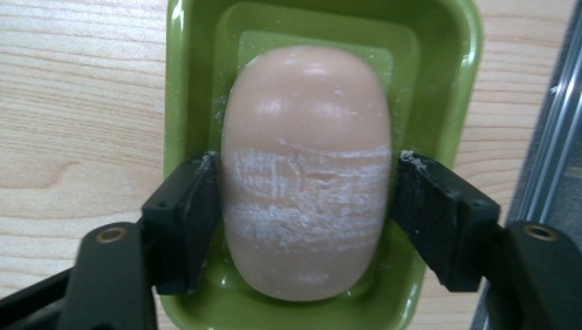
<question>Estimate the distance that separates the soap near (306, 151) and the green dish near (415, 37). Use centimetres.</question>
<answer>7.1 cm</answer>
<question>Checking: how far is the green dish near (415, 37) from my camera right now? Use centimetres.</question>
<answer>11.0 cm</answer>
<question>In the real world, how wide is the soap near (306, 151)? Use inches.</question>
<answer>1.8 in</answer>
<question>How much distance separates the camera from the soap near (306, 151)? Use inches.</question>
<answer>2.9 in</answer>
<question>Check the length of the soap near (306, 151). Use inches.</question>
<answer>2.8 in</answer>
